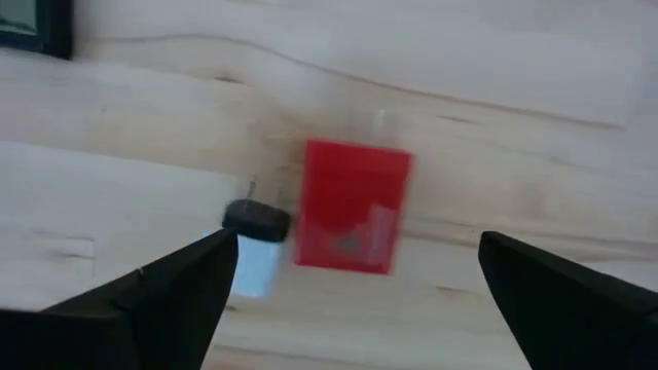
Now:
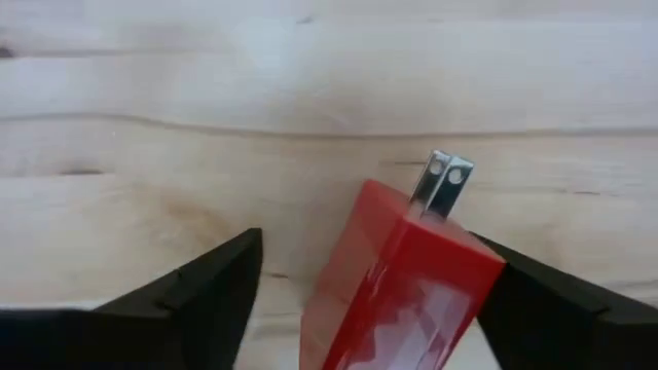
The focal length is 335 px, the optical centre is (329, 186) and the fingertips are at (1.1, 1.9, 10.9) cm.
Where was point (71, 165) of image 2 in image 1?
[223, 74]
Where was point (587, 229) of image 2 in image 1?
[564, 191]
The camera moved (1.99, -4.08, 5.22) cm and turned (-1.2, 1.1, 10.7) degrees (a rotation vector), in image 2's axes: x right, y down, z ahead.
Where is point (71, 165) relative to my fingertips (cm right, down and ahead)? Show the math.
In image 1: (223, 74)
Lens distortion: small
With the camera's turn undone = (223, 74) rotated by (1.2, -1.1, -10.7) degrees = (195, 88)
Disparity in x = 195 - 71 = 124 px
Pixels from centre = 195 - 329 = -134 px
Depth = (focal length * move right - pixels from centre * move ahead) / disparity = (335 * 1.99 - (-134) * 5.22) / 124 = (666.65 - (-699.48)) / 124 = 1366.13 / 124 = 11.0 cm
Right of the camera = (x - centre x) * depth / focal length = (71 - 329) * 11.0 / 335 = -8.5 cm
Down from the camera = (y - centre y) * depth / focal length = (165 - 186) * 11.0 / 335 = -0.7 cm
From the fingertips = (right, down, depth) - fingertips = (-8.5, -0.7, 11.0) - (1.1, 1.9, 10.9) = (-9.6, -2.6, 0.1) cm
Would closing now pinch that exact spot? no
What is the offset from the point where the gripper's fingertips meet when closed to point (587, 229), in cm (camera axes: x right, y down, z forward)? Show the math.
In image 1: (564, 191)
Lens distortion: small
With the camera's turn undone = (564, 191) rotated by (1.2, -1.1, -10.7) degrees = (551, 141)
Disparity in y = 141 - 229 = -88 px
Pixels from centre = 141 - 186 = -45 px
Depth = (focal length * move down - pixels from centre * move ahead) / disparity = (335 * (-4.08) - (-45) * 5.22) / (-88) = (-1366.8 - (-234.9)) / (-88) = -1131.9 / (-88) = 12.9 cm
Right of the camera ≈ 10.1 cm
Down from the camera ≈ 1.7 cm
From the fingertips = (right, down, depth) - fingertips = (10.1, 1.7, 12.9) - (1.1, 1.9, 10.9) = (9.0, -0.2, 2.0) cm
Would closing now pinch that exact spot? no
